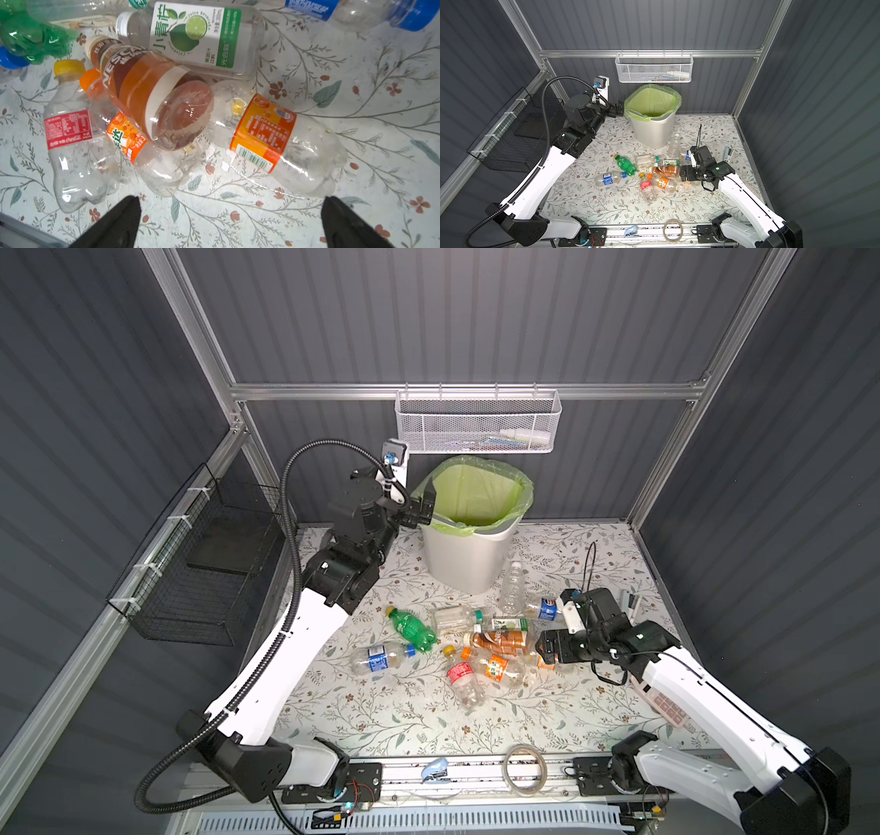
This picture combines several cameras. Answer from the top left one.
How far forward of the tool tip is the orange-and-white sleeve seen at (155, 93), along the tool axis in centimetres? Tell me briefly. That'd be 6.2 cm.
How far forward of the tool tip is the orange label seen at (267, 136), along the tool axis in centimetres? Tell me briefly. That'd be 6.5 cm.
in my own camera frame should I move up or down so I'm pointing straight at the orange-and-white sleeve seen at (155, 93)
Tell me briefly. Up, in the camera frame.
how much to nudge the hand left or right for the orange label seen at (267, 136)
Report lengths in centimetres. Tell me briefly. Probably 3.0 cm right.
